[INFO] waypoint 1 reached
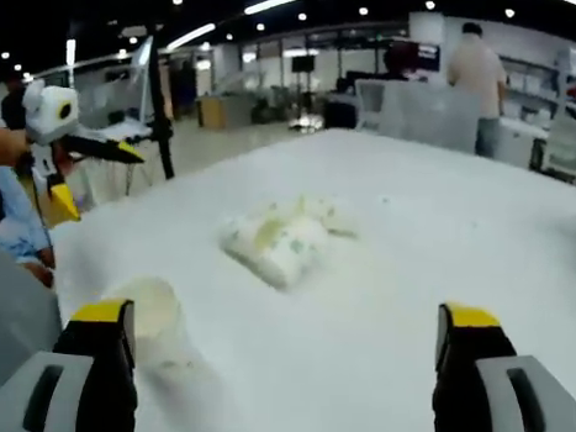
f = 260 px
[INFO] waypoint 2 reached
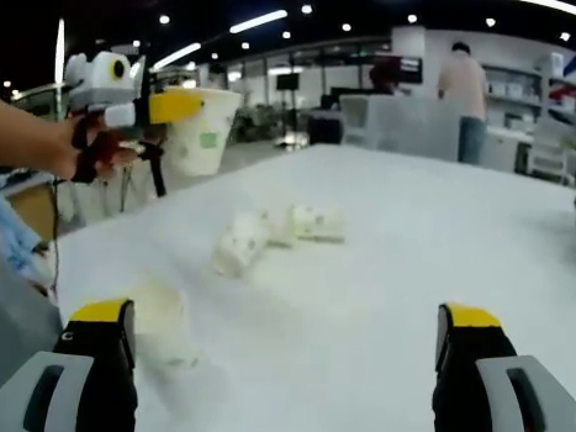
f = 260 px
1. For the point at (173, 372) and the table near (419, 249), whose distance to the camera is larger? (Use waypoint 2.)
The table near (419, 249).
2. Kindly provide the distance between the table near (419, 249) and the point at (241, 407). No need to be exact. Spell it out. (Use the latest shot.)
Thirty-six centimetres.
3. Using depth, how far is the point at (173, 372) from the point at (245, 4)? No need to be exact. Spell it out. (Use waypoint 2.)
Four hundred seventy-seven centimetres.
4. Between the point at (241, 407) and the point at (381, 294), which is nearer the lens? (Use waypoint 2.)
The point at (241, 407).
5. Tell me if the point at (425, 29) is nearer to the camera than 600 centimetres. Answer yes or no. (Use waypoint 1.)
Yes.
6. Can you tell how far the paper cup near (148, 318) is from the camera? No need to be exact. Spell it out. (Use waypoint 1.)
Sixteen centimetres.
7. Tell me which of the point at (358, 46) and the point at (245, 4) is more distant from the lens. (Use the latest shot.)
The point at (358, 46).
